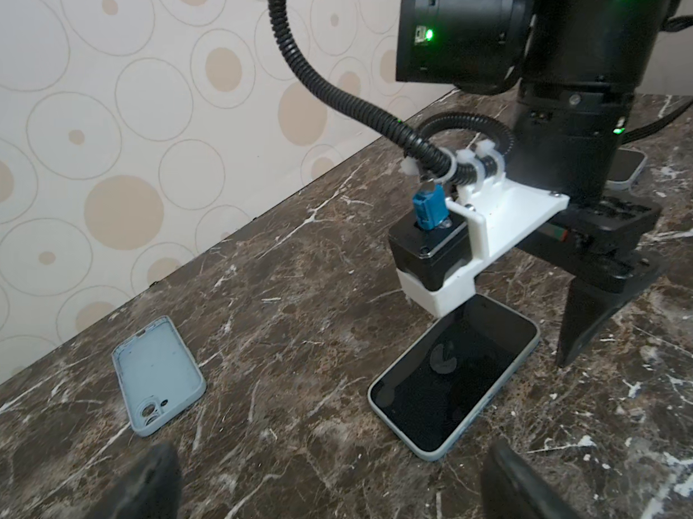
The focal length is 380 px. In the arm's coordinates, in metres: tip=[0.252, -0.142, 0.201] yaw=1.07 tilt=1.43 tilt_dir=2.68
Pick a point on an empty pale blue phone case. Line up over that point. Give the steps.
Empty pale blue phone case: pixel (157, 374)
Where the gripper would land: below the image
Error right in the image ≈ -0.250 m
Error up in the image ≈ 0.219 m
Image right, in the arm's axes = (cos(yaw), sin(yaw)) = (cos(1.07), sin(1.07)) = (0.480, 0.877)
Image up, in the arm's axes = (-sin(yaw), cos(yaw)) = (-0.877, 0.480)
Move = error right × image right + error up × image up = -0.250 × (0.480, 0.877) + 0.219 × (-0.877, 0.480) = (-0.312, -0.114) m
New position = tip + move = (0.252, -0.142) + (-0.312, -0.114) = (-0.060, -0.256) m
Length of the move = √((-0.312)² + (-0.114)²) = 0.332 m
Lined up before the move (within 0.02 m)? 0.332 ≥ 0.02, so no
